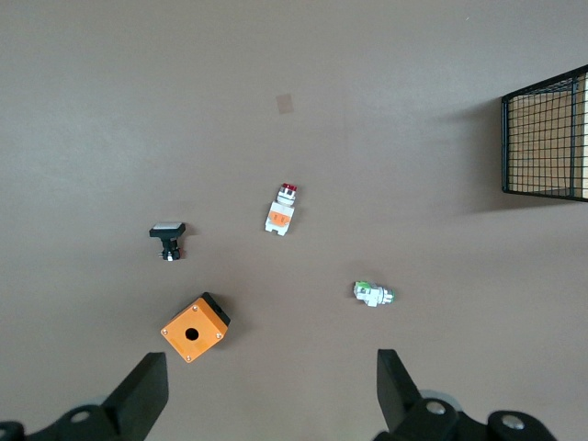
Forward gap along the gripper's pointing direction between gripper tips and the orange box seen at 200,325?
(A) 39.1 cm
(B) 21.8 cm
(A) 39.1 cm
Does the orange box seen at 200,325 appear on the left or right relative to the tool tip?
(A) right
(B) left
(B) left
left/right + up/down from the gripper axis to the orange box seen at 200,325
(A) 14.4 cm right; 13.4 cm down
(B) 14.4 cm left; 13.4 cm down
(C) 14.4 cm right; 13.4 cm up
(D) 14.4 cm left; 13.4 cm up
(B) 14.4 cm left; 13.4 cm down
